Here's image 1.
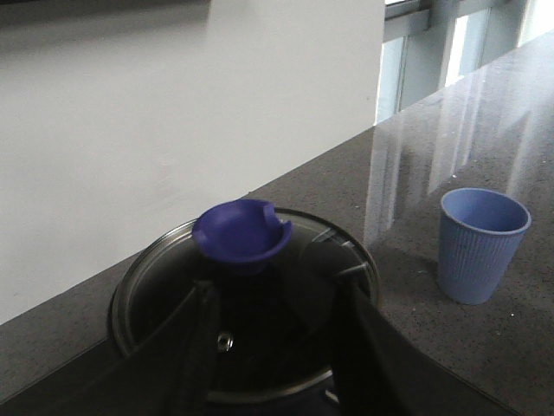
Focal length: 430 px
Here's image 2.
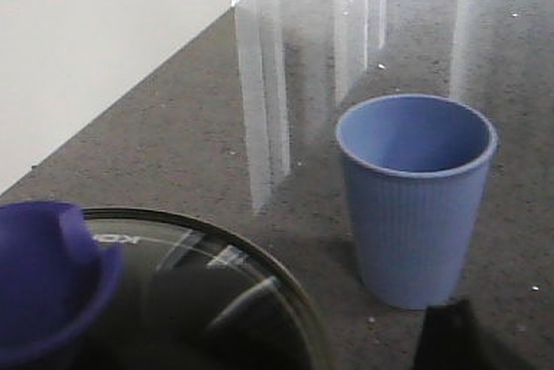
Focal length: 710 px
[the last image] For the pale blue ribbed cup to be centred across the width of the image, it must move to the left.
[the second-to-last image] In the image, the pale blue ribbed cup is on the right.
